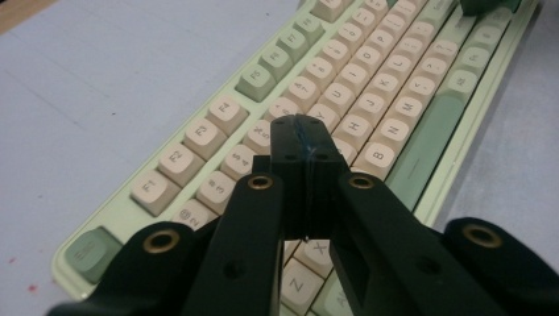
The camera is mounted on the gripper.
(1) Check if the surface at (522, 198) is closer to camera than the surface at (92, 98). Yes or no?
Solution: yes
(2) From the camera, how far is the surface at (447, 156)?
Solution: 15 centimeters
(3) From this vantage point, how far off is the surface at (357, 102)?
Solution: 17 centimeters
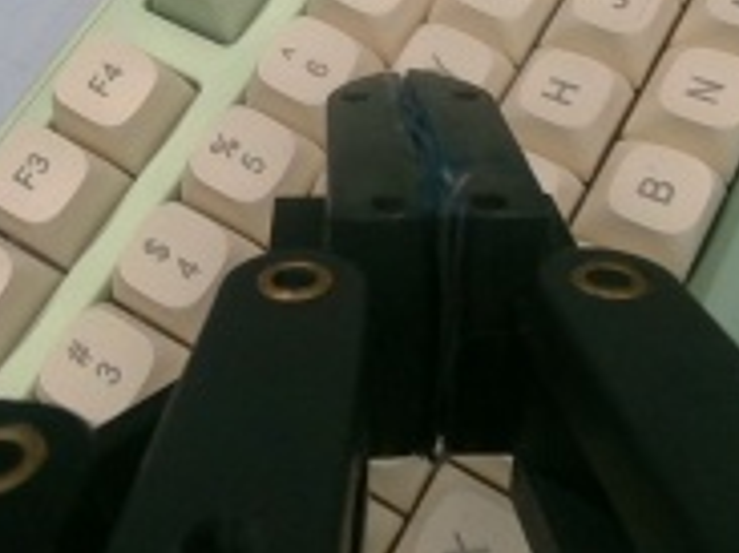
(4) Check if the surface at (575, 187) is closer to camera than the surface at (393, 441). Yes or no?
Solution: no
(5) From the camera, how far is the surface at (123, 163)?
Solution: 14 centimeters
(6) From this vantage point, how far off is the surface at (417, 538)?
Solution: 11 centimeters
